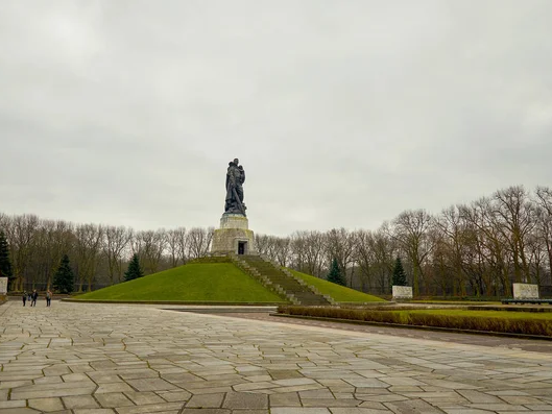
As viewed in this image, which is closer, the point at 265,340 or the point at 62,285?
the point at 265,340

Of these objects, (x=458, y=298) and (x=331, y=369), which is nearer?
(x=331, y=369)

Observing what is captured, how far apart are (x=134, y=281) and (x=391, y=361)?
43.3 metres

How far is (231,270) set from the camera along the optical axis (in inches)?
1739

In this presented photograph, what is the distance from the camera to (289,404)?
515 cm

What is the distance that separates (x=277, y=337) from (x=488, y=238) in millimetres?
49588

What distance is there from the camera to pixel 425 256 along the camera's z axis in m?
65.0

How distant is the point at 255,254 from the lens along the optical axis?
4986 centimetres

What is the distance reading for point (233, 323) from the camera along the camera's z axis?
17.5 meters

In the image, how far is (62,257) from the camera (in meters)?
68.9

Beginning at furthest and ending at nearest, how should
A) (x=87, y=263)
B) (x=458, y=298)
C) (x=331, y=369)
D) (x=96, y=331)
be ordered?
(x=87, y=263) → (x=458, y=298) → (x=96, y=331) → (x=331, y=369)

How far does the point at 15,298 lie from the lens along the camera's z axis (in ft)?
177

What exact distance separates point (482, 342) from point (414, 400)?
905 cm

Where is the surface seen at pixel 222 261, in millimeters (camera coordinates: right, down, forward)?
(-6033, 6157, 48369)

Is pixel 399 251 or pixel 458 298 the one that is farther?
pixel 399 251

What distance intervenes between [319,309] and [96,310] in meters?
13.9

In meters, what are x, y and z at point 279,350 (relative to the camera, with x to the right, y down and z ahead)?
(0.07, 3.31, 9.86)

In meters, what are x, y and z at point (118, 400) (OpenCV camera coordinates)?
(-1.93, 2.38, 5.21)

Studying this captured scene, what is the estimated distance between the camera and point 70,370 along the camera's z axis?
7.07 m

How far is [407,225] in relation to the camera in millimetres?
66365

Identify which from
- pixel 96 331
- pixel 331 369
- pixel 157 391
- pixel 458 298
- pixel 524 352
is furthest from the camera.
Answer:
pixel 458 298

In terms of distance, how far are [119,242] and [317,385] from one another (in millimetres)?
77058

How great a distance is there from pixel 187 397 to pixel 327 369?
300 cm
